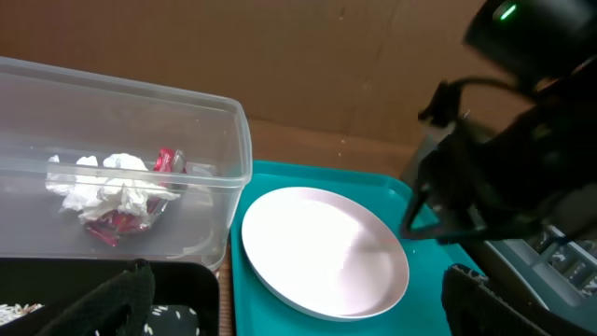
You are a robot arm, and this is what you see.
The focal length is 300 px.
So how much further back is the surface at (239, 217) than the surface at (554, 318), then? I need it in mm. 292 mm
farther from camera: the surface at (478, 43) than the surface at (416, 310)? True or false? false
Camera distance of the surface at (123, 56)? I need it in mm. 510 mm
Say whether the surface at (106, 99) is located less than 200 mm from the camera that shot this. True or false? false
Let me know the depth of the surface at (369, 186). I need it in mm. 503 mm
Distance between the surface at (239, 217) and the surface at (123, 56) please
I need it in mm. 370 mm
